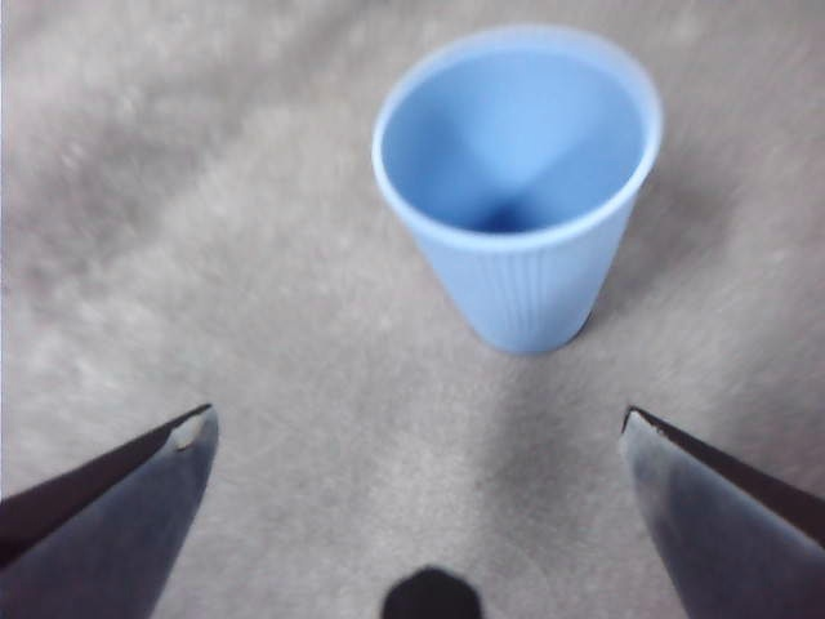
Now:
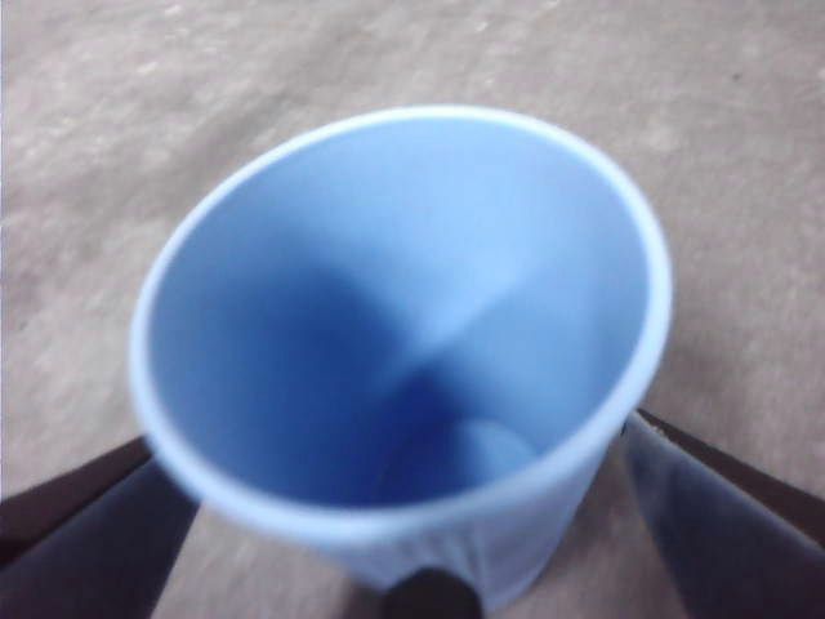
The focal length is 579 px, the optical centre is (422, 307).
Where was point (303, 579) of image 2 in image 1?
[423, 339]
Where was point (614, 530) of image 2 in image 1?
[628, 306]
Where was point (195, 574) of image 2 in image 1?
[352, 338]
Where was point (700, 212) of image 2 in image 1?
[714, 89]
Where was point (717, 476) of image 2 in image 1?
on the gripper
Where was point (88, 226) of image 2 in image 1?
[227, 114]
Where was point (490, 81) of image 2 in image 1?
out of view
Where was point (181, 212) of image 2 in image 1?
[299, 101]
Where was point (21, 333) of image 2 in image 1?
[195, 194]
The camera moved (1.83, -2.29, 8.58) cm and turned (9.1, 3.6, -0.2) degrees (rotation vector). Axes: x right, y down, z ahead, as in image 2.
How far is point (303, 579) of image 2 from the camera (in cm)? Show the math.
Same point in image 1: (423, 339)
Lens distortion: small
With the camera's turn undone = (423, 339) rotated by (-9.1, -3.6, 0.2) degrees = (386, 433)
Shift in y = 433 - 579 = -146 px
Pixels from centre = 433 - 307 = 126 px
Depth = (focal length * move down - pixels from centre * move ahead) / shift = (579 * (-2.29) - 126 * 8.58) / (-146) = (-1325.91 - 1081.08) / (-146) = -2406.99 / (-146) = 16.5 cm
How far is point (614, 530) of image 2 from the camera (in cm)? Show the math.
Same point in image 1: (628, 306)
Lens distortion: small
With the camera's turn undone = (628, 306) rotated by (-9.1, -3.6, 0.2) degrees = (590, 398)
Shift in y = 398 - 530 = -132 px
Pixels from centre = 398 - 307 = 91 px
Depth = (focal length * move down - pixels from centre * move ahead) / shift = (579 * (-2.29) - 91 * 8.58) / (-132) = (-1325.91 - 780.78) / (-132) = -2106.69 / (-132) = 16.0 cm
